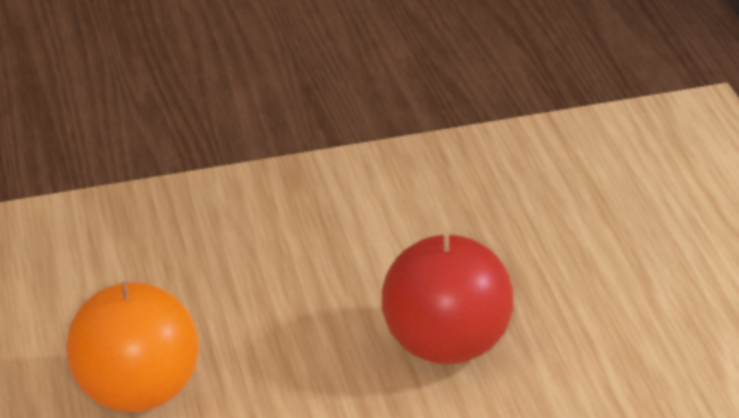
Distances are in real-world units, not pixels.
Question: From pixel (78, 357), how far is pixel (149, 372)?
Answer: approx. 38mm

Question: From pixel (110, 249), how far is pixel (484, 255)?
Answer: approx. 238mm

Question: From pixel (642, 408), how far is pixel (186, 231)?
Answer: approx. 295mm

Question: In terms of distance to the camera, which is greater: pixel (149, 372) or pixel (186, 231)?
Answer: pixel (186, 231)

Question: How far away does pixel (110, 249) sit from the point where this was shot?
Answer: approx. 1197mm

